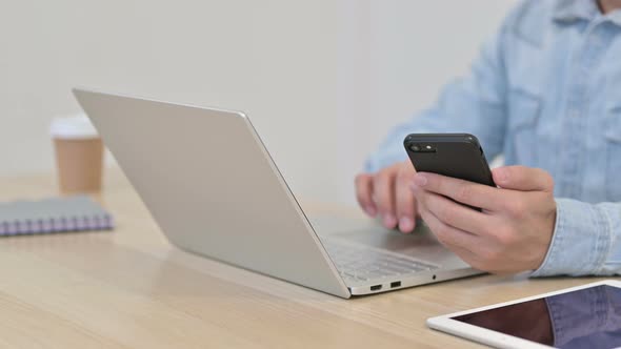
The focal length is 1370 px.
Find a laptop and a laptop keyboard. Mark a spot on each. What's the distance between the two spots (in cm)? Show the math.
Laptop: at (251, 203), depth ≈ 123.5 cm
Laptop keyboard: at (369, 262), depth ≈ 130.8 cm
Difference across the image ≈ 12.4 cm
Depth difference = 130.8 − 123.5 = 7.3 cm
Total distance = √(difference across the image² + depth difference²) = √(12.4² + 7.3²) = 14.4 cm
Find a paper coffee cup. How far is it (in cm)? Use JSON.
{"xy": [77, 155], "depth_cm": 187.5}
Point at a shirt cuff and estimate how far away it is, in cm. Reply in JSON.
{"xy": [577, 241], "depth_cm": 128.2}
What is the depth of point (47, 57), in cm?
241.7
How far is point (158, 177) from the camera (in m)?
1.362
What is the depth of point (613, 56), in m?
1.663
